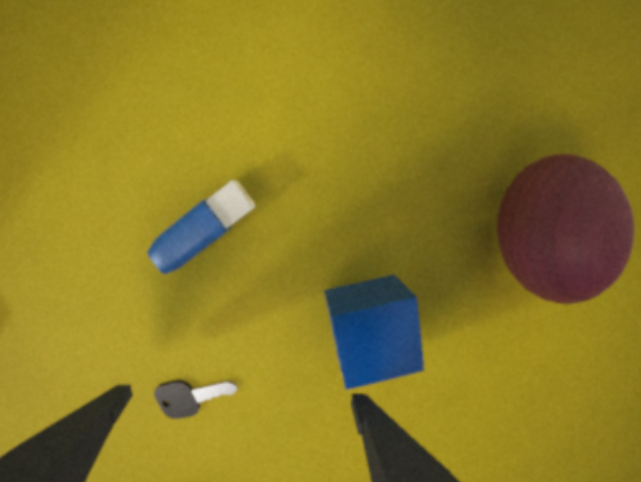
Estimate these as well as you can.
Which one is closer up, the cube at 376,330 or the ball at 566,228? The ball
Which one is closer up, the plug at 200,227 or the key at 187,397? The plug
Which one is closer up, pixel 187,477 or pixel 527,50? Pixel 527,50
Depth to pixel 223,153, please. 13.7 cm
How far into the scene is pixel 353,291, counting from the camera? 14.1 cm
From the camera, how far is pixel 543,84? 14.1 cm
